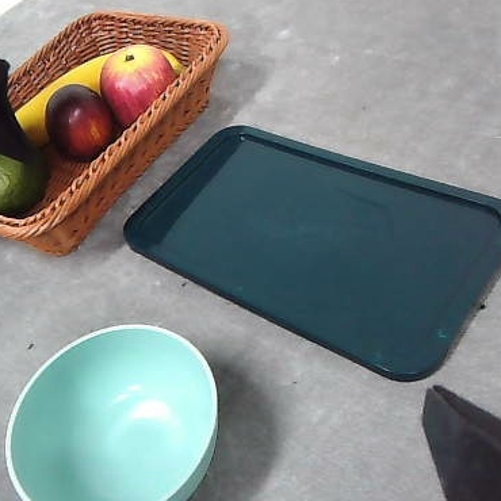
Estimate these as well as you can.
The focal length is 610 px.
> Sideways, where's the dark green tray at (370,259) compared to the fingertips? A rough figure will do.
Right by 120 millimetres
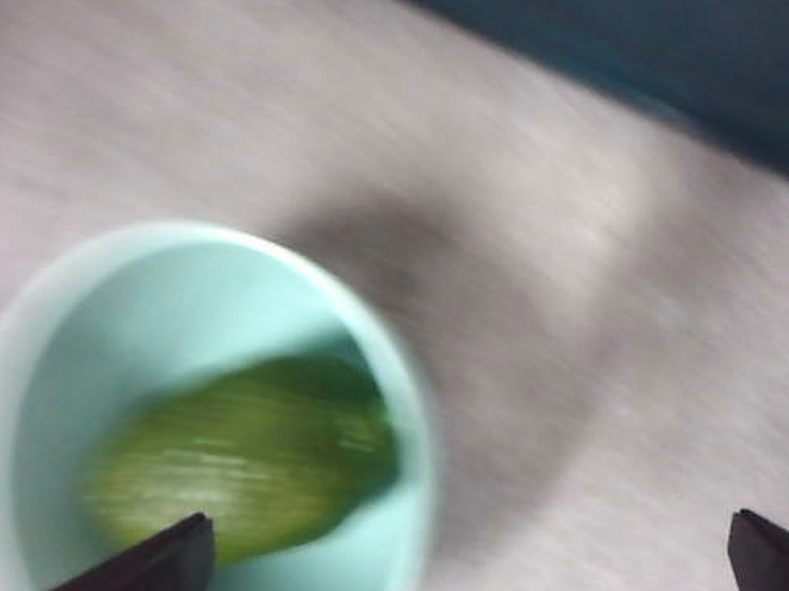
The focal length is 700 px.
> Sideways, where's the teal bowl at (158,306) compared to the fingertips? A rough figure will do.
Left by 85 millimetres
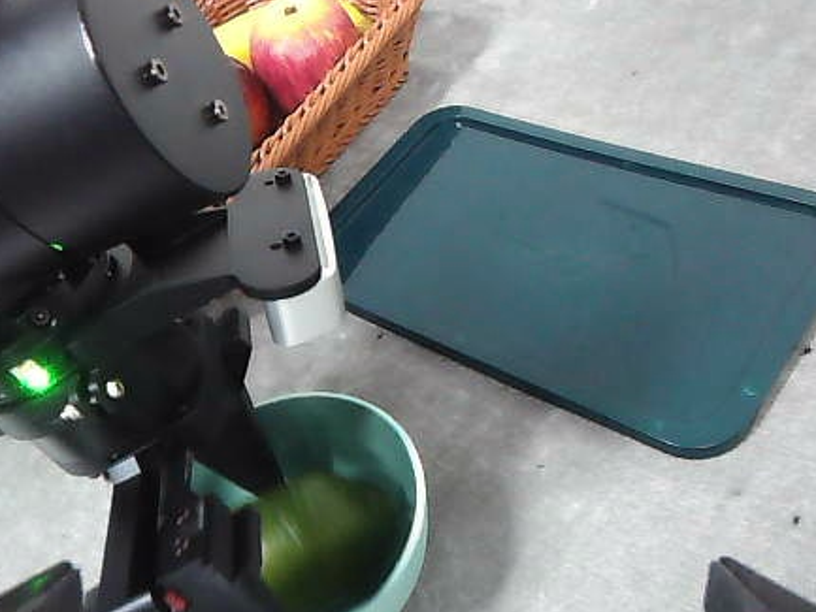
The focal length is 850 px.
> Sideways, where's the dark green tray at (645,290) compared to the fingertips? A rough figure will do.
Right by 123 millimetres
